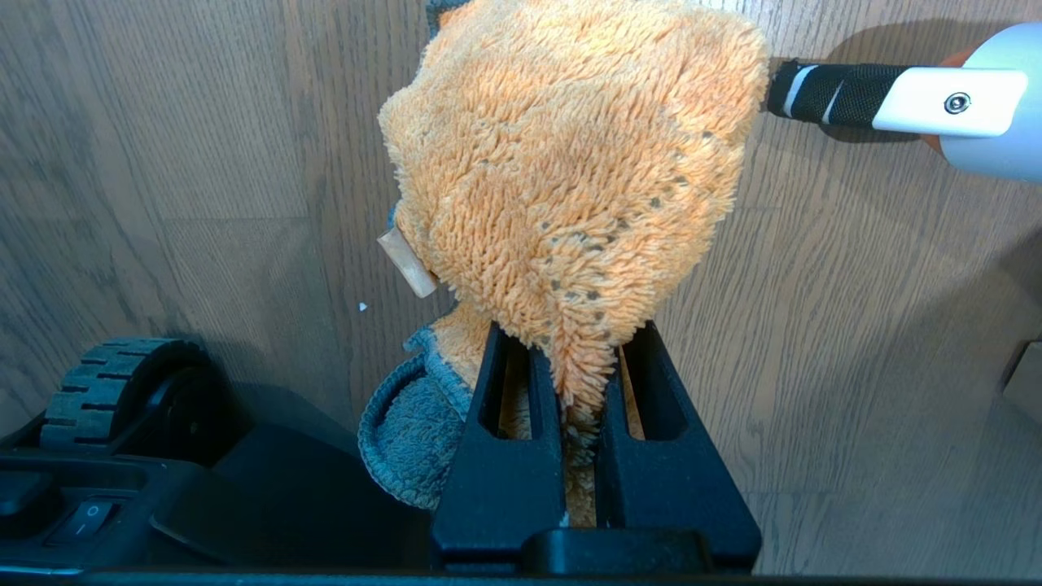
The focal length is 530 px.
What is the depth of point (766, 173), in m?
0.398
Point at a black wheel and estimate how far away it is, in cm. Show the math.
Position in the image: (120, 373)
Edges: (86, 353), (136, 416)
Apparent size = √((136 − 86)² + (416 − 353)²) = 80 px
Real size ≈ 6.1 cm
Depth = focal length × real size ÷ apparent size = 530 × 6.1 ÷ 80 = 40.4 cm
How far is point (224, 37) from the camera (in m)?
0.368
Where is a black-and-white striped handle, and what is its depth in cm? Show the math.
Position in the image: (823, 94)
Edges: (834, 124), (839, 64)
Apparent size = √((839 − 834)² + (124 − 64)²) = 60 px
Real size ≈ 3.3 cm
Depth = focal length × real size ÷ apparent size = 530 × 3.3 ÷ 60 = 29.1 cm
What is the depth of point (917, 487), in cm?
53.4
